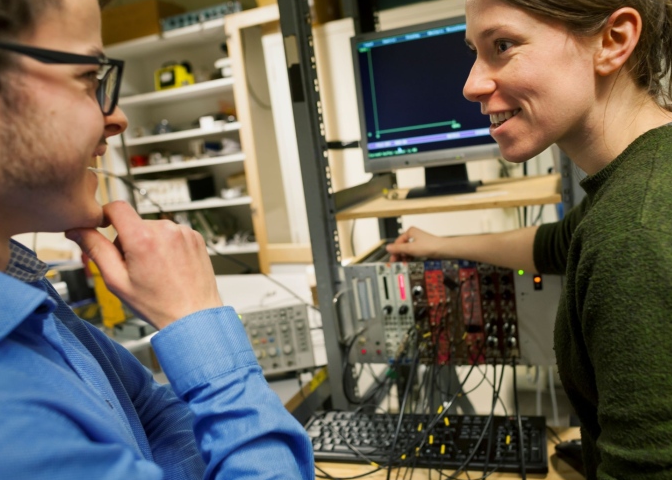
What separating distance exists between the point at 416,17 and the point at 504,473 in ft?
7.54

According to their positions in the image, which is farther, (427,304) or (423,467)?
(427,304)

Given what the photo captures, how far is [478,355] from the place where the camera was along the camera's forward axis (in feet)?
4.53

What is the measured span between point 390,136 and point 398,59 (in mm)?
229

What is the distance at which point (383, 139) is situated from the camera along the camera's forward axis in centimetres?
171

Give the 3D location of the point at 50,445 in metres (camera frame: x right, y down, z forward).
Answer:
(-0.25, 0.18, 0.48)

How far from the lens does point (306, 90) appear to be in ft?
4.45

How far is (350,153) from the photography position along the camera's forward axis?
327 centimetres

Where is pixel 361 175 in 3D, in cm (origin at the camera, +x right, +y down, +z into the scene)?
(15, -38, 326)

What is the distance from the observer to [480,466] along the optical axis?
3.76 ft

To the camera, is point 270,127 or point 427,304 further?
point 270,127

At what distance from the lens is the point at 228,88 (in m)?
3.89

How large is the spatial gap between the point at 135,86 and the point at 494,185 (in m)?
3.63

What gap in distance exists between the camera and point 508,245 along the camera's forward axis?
4.20 feet

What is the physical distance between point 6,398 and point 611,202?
2.33 ft

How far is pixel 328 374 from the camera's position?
60.0 inches

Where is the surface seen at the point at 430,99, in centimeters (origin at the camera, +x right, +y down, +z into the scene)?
(29, -42, 166)

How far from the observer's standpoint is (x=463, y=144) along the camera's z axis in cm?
164

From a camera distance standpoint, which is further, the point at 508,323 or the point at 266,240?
the point at 266,240

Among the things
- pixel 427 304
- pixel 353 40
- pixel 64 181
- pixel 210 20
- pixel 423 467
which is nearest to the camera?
pixel 64 181

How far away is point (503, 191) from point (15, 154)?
3.82ft

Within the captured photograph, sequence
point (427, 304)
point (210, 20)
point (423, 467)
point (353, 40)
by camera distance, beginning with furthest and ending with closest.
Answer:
point (210, 20) → point (353, 40) → point (427, 304) → point (423, 467)

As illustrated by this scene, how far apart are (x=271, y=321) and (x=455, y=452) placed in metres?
0.60
